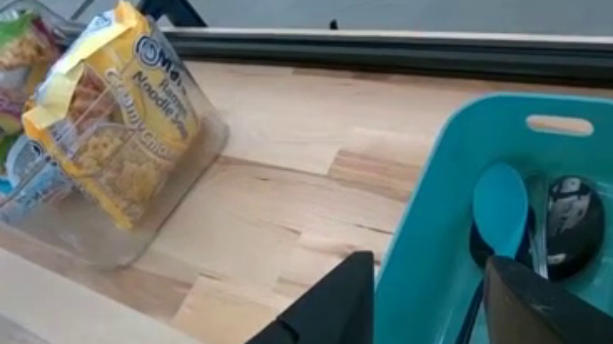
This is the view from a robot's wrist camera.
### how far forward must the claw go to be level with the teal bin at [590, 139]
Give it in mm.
The teal bin at [590, 139] is 171 millimetres ahead.

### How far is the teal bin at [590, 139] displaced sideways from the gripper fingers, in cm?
Something like 9.5 centimetres to the right.

